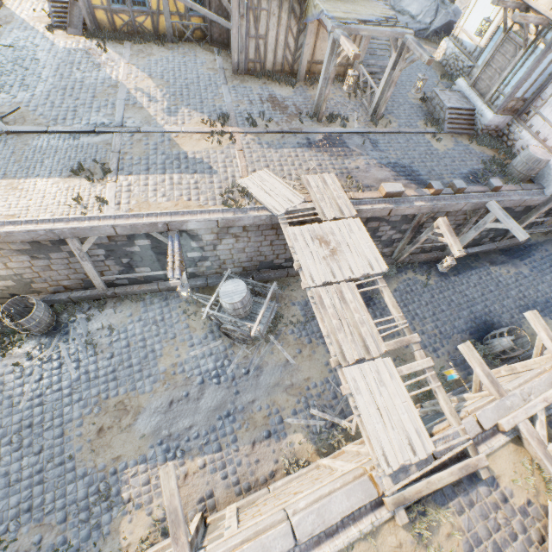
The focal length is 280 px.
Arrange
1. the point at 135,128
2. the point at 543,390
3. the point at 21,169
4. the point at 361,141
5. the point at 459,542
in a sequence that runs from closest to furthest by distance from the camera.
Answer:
1. the point at 459,542
2. the point at 543,390
3. the point at 21,169
4. the point at 135,128
5. the point at 361,141

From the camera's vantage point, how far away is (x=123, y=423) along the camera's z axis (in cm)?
815

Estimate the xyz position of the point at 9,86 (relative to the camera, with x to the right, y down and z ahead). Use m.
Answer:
(-9.84, -6.98, 10.17)

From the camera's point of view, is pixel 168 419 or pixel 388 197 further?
pixel 388 197

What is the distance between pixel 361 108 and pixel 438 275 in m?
8.50

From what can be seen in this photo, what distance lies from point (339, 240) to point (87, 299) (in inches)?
351

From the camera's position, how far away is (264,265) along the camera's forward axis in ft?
35.3

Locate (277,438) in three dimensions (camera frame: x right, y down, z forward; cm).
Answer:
(4, 500, 848)

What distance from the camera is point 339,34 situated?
9195 millimetres

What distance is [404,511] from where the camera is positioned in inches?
209

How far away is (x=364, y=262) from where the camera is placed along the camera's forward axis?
25.9 feet

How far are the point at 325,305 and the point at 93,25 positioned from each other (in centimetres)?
1656

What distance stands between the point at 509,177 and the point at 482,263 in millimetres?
3897

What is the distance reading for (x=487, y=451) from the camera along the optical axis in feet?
19.6

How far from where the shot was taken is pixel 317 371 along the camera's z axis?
969 centimetres

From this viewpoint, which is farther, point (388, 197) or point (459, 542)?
point (388, 197)

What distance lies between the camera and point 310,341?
10195mm

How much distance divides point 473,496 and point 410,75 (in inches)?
737

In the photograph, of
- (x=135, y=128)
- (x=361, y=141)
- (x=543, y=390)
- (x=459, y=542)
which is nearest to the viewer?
(x=459, y=542)

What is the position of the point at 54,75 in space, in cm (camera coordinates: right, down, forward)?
(-874, -792, 1090)

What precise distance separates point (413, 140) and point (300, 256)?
8.71 m

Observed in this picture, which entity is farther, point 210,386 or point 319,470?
point 210,386

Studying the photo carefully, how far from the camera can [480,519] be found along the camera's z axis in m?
5.39
